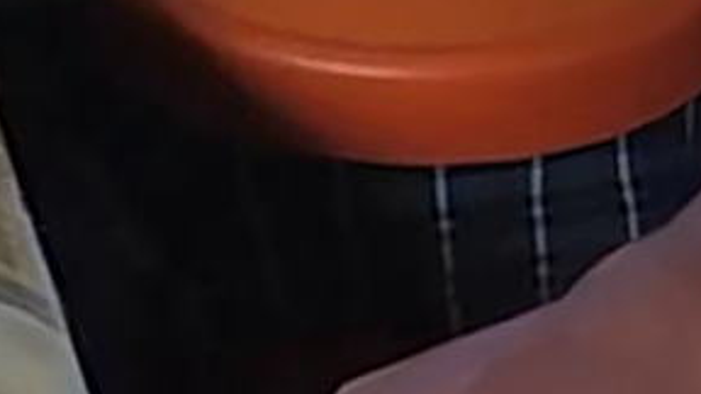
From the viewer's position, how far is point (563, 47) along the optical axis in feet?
2.342

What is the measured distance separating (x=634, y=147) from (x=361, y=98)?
124 millimetres

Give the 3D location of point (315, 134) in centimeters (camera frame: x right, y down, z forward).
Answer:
(-1.5, -2.6, 71.9)

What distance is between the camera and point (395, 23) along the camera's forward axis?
0.716 metres

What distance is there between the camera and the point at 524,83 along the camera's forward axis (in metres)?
0.716

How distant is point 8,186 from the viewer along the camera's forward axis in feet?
1.709

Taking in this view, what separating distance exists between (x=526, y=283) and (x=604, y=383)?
408mm

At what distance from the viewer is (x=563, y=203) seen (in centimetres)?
73.8

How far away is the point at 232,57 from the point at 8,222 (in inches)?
8.55

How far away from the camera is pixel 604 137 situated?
74.0cm

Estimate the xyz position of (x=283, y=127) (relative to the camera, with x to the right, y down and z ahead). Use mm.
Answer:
(-28, -29, 717)

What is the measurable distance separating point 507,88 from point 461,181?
4.4cm

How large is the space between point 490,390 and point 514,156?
40.2cm

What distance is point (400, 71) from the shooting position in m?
0.711

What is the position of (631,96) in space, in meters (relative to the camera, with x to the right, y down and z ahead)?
(0.119, -0.043, 0.738)

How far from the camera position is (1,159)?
0.527m

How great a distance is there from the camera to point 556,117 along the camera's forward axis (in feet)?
2.379

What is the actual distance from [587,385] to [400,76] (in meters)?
0.392
